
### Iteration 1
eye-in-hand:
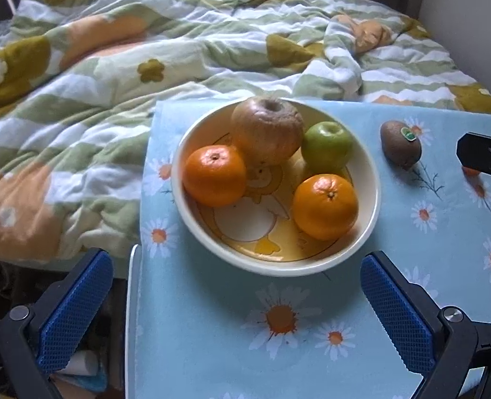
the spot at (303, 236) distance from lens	10 inches.
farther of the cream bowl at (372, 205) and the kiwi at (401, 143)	The kiwi.
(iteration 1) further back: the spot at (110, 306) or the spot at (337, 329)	The spot at (110, 306).

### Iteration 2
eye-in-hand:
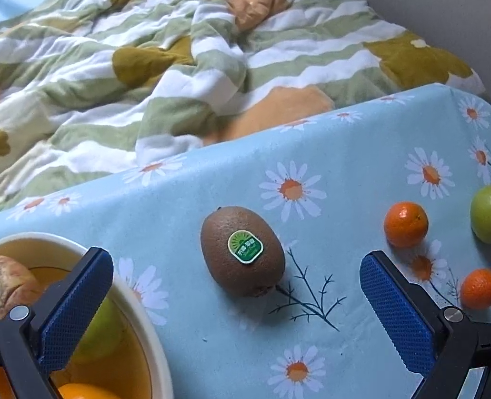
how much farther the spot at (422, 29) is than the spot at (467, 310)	20 inches.
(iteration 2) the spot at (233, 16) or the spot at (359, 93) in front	The spot at (359, 93).
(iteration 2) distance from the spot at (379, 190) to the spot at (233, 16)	22 inches.

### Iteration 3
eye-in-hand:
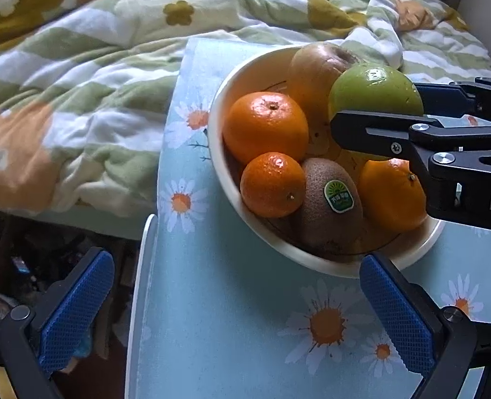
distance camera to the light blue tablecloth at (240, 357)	6 inches.
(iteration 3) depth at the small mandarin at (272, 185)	6 inches.

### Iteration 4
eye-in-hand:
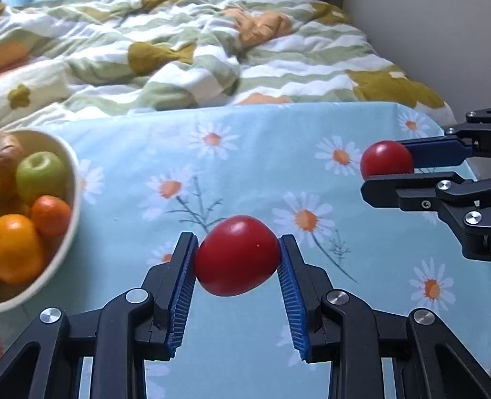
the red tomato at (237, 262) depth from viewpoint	4 inches.
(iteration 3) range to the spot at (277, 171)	6 inches.
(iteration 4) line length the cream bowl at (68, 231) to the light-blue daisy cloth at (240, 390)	7 inches.
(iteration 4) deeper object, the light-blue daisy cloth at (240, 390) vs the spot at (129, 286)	The spot at (129, 286).
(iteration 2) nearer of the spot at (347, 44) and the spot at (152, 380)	The spot at (152, 380).
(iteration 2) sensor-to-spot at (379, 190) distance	9 inches.
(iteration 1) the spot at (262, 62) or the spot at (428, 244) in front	The spot at (428, 244).
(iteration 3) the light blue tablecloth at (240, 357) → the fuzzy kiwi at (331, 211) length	4 inches.
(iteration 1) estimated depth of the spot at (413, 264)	10 inches.
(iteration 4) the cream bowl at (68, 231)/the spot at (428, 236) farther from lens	The spot at (428, 236).
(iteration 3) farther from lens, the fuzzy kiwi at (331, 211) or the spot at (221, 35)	The spot at (221, 35).
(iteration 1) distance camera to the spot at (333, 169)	11 inches.
